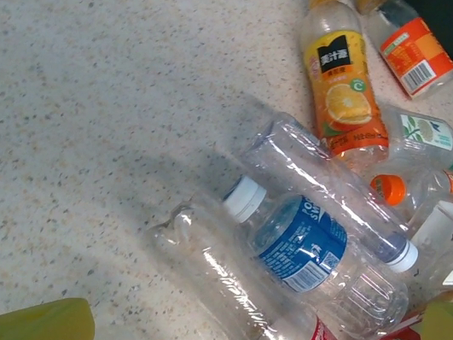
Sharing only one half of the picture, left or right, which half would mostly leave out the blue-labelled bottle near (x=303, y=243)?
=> left
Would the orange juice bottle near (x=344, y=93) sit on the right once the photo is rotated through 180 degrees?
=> no
